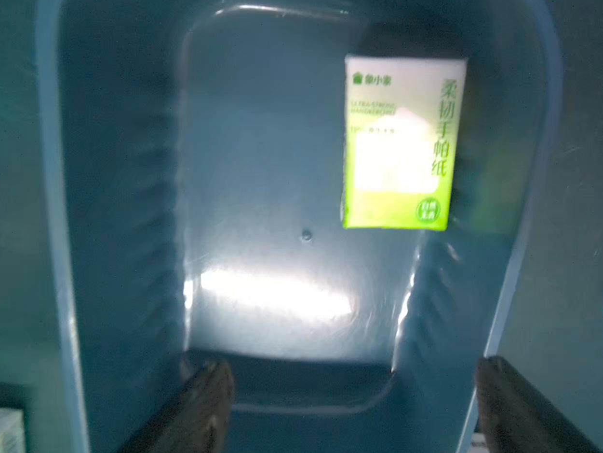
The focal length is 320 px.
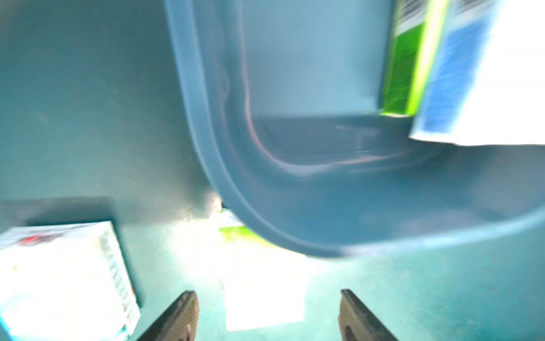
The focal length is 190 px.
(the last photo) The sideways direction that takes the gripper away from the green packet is left.
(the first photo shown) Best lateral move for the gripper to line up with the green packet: right.
